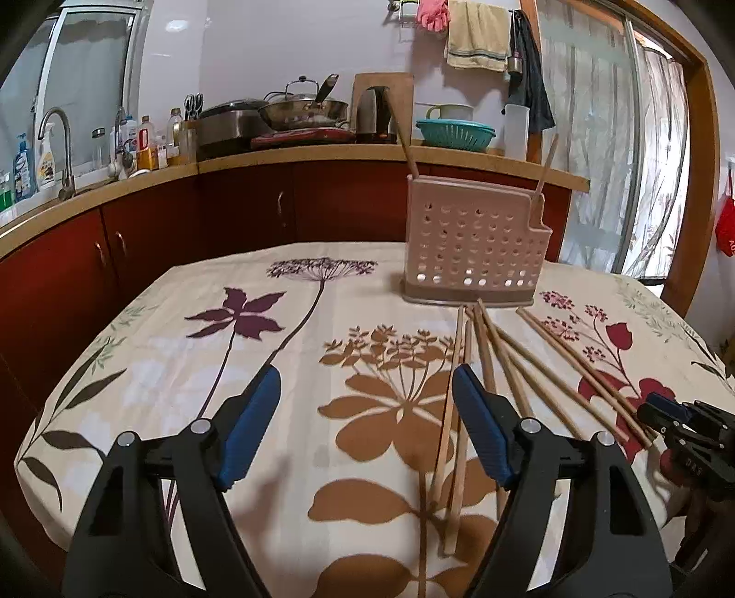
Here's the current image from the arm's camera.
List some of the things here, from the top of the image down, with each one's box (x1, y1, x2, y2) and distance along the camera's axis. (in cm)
wooden cutting board: [351, 72, 414, 143]; 92.8 cm
electric kettle: [356, 86, 397, 144]; 82.2 cm
silver rice cooker: [196, 99, 273, 159]; 81.8 cm
teal plastic basket: [416, 119, 496, 152]; 79.6 cm
wooden chopstick: [477, 299, 534, 418]; 19.4 cm
wooden chopstick: [471, 304, 508, 521]; 27.5 cm
wooden chopstick: [429, 307, 464, 506]; 14.5 cm
wooden chopstick: [517, 308, 652, 448]; 25.8 cm
wooden chopstick: [444, 320, 472, 555]; 13.3 cm
wooden chopstick: [497, 327, 629, 443]; 20.6 cm
wooden chopstick: [509, 354, 584, 440]; 21.6 cm

